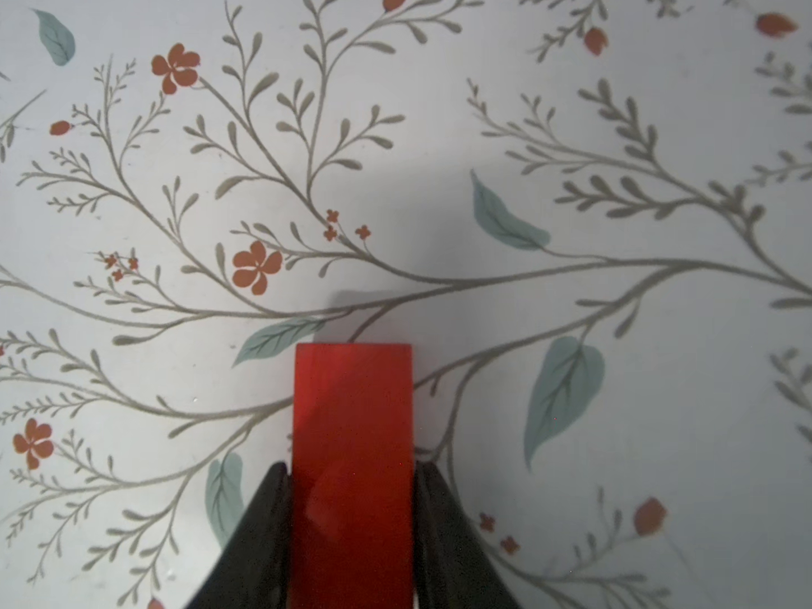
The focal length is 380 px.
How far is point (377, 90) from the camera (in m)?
0.118
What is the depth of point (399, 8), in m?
0.121
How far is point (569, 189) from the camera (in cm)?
10.3
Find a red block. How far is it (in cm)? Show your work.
Pixel: (352, 452)
Endpoints: (292, 478), (412, 478)
Size in pixels = 412 - 292 = 120 px
Real size ≈ 2.6 cm
Distance from the camera = focal length * real size / size in pixels = 380 * 2.6 / 120 = 8.2 cm
